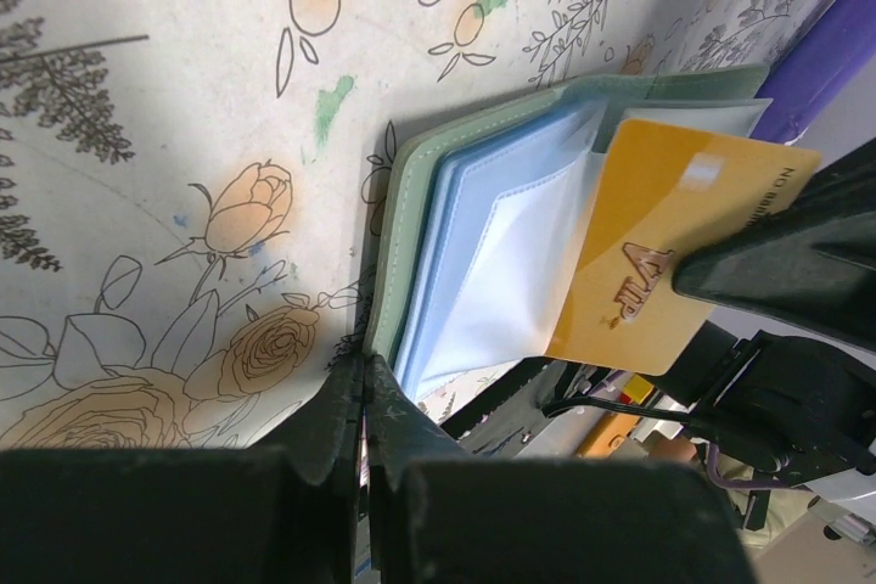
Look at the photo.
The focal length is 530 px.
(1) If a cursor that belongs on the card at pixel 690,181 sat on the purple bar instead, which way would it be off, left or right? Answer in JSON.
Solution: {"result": "right"}
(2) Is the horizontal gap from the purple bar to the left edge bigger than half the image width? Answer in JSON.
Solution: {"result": "yes"}
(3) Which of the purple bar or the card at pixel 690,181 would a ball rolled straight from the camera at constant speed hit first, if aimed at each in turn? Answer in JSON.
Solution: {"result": "the card"}
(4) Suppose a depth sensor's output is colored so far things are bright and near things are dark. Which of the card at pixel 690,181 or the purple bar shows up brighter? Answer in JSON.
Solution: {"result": "the purple bar"}
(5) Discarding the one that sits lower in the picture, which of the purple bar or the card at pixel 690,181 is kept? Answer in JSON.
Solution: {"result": "the purple bar"}
